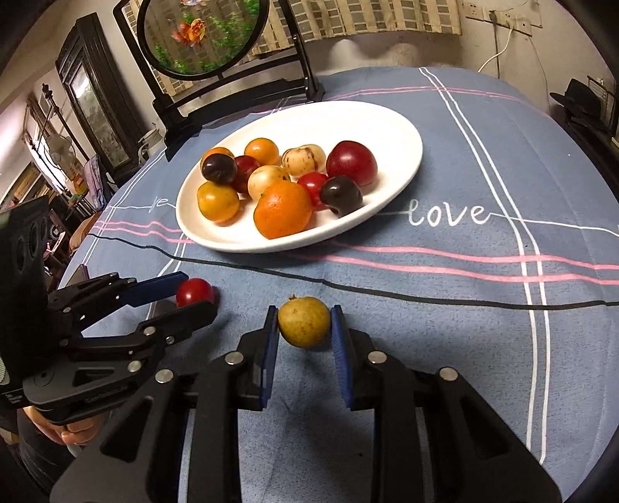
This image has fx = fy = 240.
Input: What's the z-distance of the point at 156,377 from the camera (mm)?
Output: It's about 60 millimetres away.
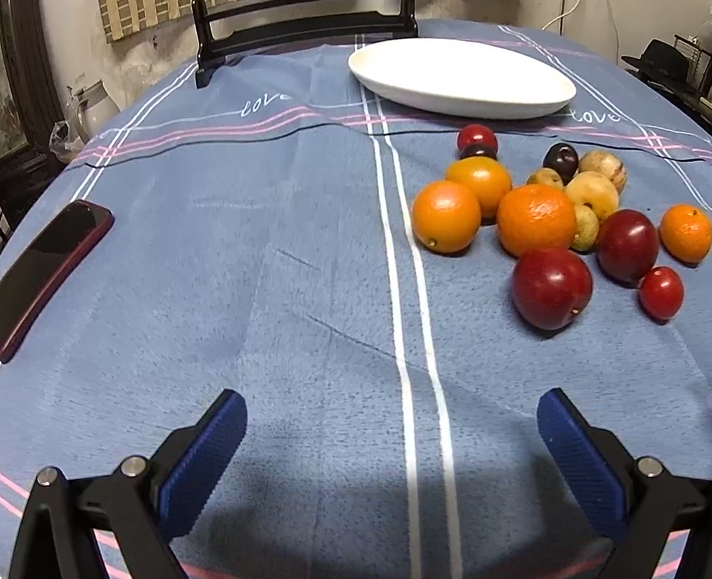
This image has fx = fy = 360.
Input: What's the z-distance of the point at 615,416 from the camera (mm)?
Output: It's about 121 millimetres away.
